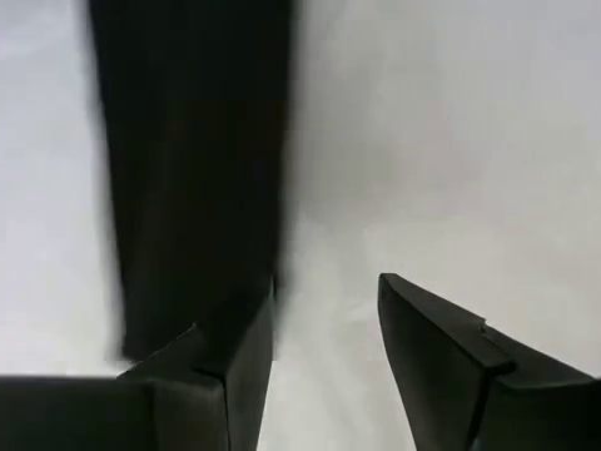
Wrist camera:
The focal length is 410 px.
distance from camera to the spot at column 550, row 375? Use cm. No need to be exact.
Estimated at 6cm.

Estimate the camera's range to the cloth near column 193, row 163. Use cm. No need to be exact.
Approximately 19cm.

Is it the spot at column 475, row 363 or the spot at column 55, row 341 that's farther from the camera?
The spot at column 55, row 341.

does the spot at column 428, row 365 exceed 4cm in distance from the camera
yes

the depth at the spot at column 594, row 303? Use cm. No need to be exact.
21cm or so.

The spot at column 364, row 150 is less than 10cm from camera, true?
no

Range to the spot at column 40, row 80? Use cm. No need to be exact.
Roughly 19cm from the viewpoint.

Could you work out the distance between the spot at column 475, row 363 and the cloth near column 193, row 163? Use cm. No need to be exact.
About 16cm apart.

